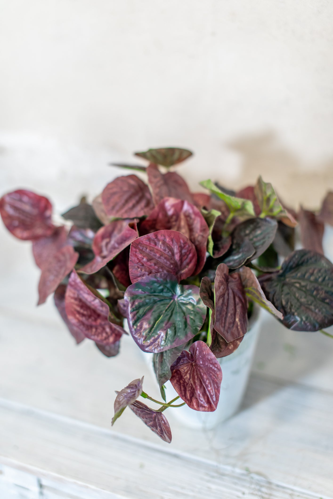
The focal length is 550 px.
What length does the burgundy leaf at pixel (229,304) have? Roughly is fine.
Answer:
58mm
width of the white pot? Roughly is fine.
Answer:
103mm
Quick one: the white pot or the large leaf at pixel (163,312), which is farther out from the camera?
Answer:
the white pot
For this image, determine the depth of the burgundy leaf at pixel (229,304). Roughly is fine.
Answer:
417mm
